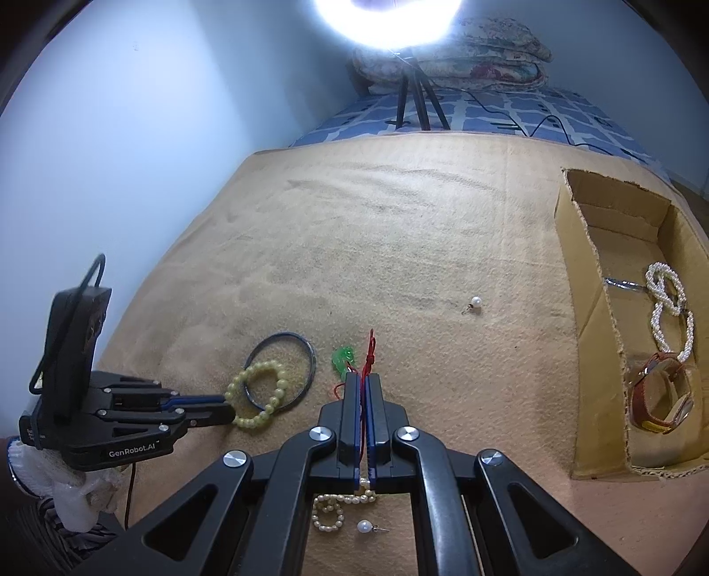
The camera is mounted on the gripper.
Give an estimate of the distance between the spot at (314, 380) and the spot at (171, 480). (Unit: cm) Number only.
18.0
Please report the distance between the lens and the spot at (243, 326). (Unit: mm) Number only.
257
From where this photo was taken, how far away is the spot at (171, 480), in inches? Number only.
6.9
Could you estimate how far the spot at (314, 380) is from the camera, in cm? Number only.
20.2
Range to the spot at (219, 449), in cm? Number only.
18.6
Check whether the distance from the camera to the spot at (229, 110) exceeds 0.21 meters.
yes
